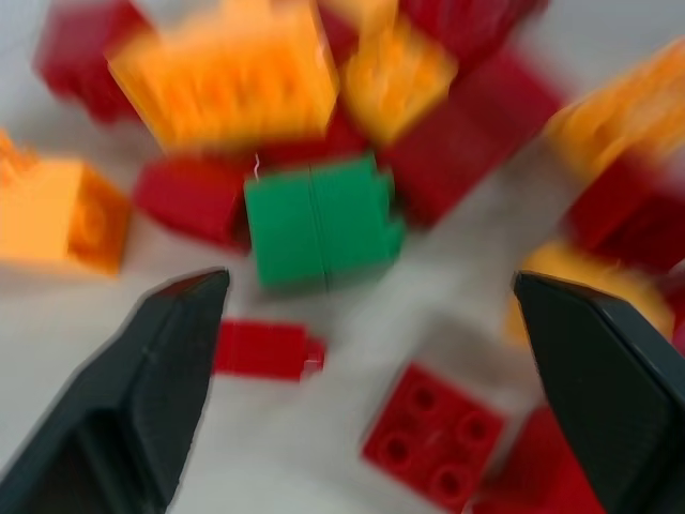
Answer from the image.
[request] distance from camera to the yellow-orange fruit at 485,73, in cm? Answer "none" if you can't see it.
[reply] none
[request] How far from the camera would you say the small flat red brick at 268,348 is, in cm? Answer "none" if you can't see it.
[reply] 11.8cm
[request] Distance, the spot at pixel 37,232 to the spot at pixel 325,341, in cm?
[reply] 9.2cm
